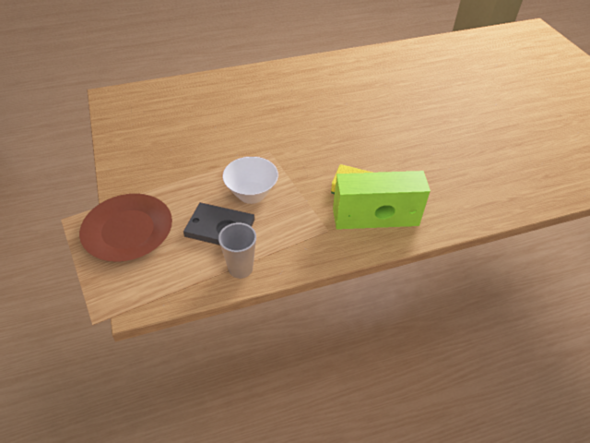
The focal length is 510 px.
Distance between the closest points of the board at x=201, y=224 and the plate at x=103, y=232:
3 centimetres
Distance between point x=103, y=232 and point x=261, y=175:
36 centimetres
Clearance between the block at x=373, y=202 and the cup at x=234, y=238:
19 centimetres
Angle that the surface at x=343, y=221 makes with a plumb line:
0°
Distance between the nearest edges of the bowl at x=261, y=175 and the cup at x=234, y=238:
12 centimetres
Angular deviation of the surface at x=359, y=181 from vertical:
90°
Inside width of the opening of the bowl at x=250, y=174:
12 centimetres
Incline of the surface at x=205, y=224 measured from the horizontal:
0°
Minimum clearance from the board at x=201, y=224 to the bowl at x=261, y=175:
3 centimetres
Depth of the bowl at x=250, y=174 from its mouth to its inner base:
5 centimetres
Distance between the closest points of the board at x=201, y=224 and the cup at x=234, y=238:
2 centimetres
